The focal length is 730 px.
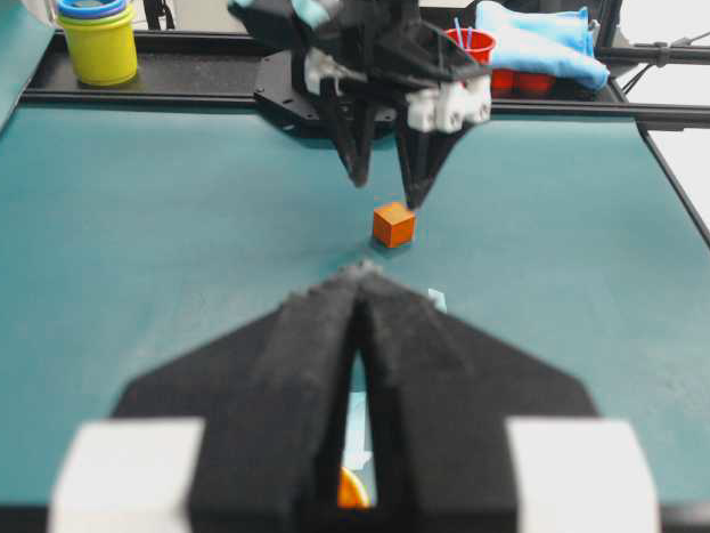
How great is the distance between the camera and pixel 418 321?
88 mm

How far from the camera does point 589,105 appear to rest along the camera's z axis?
0.73m

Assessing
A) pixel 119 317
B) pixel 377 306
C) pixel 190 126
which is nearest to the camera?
pixel 377 306

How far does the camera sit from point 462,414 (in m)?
0.07

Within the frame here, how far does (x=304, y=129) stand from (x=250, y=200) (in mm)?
118

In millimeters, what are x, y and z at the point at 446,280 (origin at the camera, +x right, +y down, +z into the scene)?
(66, 10, 530)

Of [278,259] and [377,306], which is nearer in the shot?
[377,306]

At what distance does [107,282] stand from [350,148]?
0.20 metres

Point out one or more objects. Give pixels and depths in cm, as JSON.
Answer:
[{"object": "blue cloth", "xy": [537, 43], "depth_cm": 76.1}, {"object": "yellow container", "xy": [97, 38], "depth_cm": 71.0}, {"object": "block", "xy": [393, 225], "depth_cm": 53.7}]

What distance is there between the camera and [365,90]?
1.418 feet

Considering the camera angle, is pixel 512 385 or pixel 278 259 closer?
pixel 512 385

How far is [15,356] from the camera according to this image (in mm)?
459

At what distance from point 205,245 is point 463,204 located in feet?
0.70

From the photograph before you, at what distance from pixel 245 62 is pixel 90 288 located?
395 millimetres

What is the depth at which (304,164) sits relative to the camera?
644mm

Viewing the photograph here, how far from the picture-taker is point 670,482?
40.7 centimetres

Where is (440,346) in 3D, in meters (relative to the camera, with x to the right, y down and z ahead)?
(0.009, 0.009, 0.080)

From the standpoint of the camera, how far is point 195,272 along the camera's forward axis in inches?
20.79
